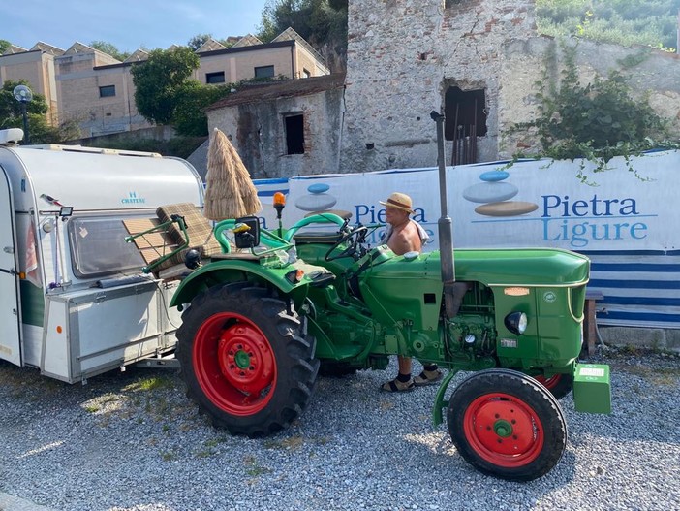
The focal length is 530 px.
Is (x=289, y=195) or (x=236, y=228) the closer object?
(x=236, y=228)

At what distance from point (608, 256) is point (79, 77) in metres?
36.3

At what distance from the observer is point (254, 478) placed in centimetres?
331

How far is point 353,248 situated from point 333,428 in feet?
4.40

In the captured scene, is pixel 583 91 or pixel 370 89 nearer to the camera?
pixel 583 91

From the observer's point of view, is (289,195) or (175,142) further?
(175,142)

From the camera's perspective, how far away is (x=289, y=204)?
767 centimetres

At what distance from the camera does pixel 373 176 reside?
23.2 ft

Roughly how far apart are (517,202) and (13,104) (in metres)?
29.2

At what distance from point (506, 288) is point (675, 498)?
4.78 feet

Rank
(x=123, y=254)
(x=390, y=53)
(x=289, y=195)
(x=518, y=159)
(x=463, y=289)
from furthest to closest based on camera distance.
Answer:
(x=390, y=53) > (x=289, y=195) > (x=518, y=159) > (x=123, y=254) > (x=463, y=289)

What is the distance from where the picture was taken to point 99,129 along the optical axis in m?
32.8

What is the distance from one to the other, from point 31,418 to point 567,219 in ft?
18.2

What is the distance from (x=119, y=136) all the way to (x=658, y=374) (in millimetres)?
25318

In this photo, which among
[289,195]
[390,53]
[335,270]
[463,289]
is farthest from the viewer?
[390,53]

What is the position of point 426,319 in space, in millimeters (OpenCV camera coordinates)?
(598, 441, 3689)

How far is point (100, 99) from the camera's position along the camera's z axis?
110ft

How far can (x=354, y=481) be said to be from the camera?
3229 mm

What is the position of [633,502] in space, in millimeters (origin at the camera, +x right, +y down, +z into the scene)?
(1621, 1362, 2949)

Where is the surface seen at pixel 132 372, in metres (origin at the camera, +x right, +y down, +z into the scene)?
(-2.05, 1.16, 5.29)

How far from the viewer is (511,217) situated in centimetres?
618

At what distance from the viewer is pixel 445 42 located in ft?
38.8

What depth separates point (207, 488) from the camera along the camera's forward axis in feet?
10.6
